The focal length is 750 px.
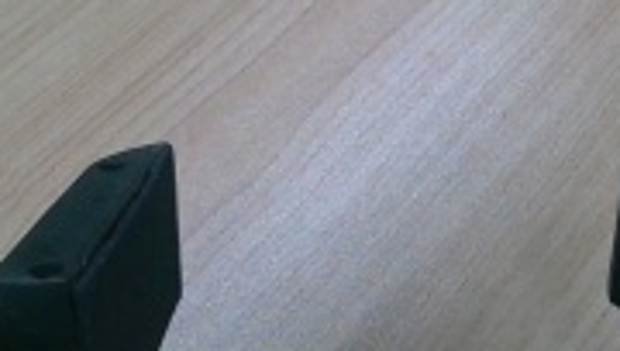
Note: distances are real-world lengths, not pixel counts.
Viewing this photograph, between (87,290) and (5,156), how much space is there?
3.92 inches

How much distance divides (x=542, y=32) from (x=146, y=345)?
114mm

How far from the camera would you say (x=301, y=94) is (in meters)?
0.16

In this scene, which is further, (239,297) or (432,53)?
(432,53)

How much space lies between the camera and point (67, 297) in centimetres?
6.8

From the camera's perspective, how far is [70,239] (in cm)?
7.6

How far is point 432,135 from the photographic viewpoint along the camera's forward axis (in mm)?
150

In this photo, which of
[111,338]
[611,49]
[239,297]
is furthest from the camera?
[611,49]

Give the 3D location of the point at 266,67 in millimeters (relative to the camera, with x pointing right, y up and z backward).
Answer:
(-9, 24, -164)

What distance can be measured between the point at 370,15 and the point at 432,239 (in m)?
0.06

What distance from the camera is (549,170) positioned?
143 millimetres

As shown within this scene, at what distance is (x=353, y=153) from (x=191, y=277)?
0.04 m

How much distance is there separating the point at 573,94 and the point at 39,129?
113 mm

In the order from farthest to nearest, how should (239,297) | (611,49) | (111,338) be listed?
(611,49) > (239,297) > (111,338)

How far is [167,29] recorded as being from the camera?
6.82 inches

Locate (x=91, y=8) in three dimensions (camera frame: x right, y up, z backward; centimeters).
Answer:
(-5.2, 4.0, -17.9)

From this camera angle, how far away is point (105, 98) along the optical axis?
164 millimetres

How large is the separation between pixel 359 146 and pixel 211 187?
0.03m

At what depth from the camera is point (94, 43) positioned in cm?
17.3

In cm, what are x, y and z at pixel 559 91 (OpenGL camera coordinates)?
(5.2, 1.7, -15.3)

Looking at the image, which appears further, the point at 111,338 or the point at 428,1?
the point at 428,1

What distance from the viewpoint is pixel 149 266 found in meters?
0.09

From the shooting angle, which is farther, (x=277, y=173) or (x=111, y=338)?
(x=277, y=173)
